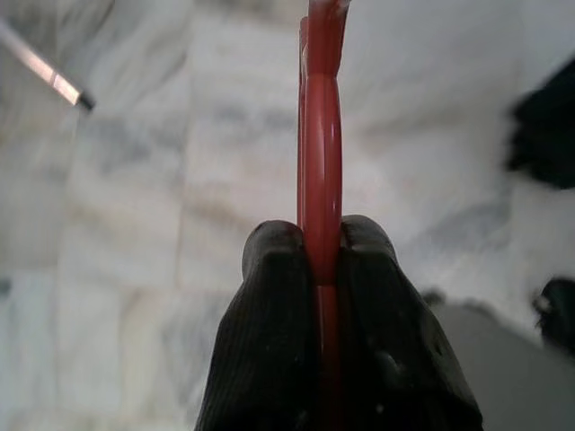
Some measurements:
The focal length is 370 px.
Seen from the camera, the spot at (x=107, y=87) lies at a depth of 31.2 inches.
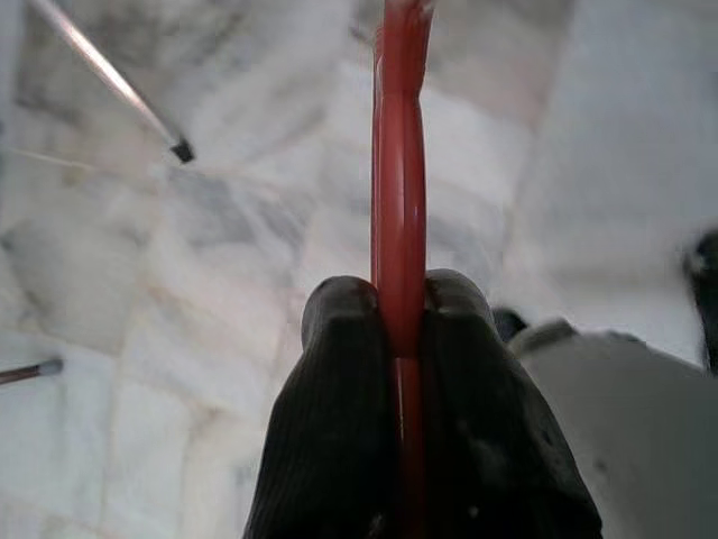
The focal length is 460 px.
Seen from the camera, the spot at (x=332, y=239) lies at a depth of 26.7 inches.
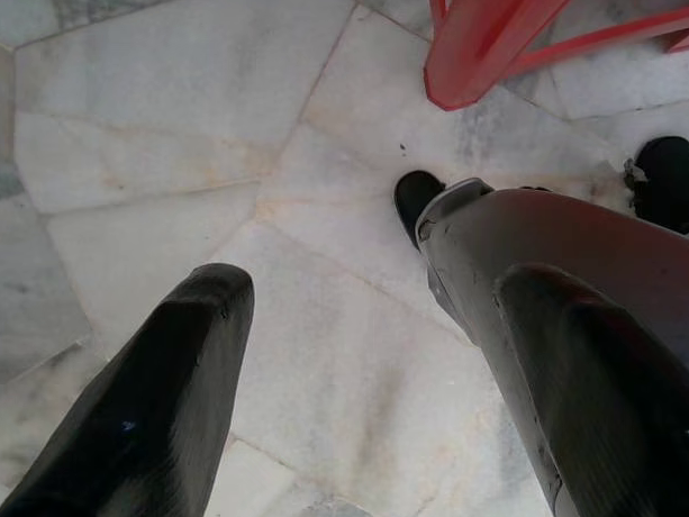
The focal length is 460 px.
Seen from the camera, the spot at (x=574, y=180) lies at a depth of 23.5 inches.
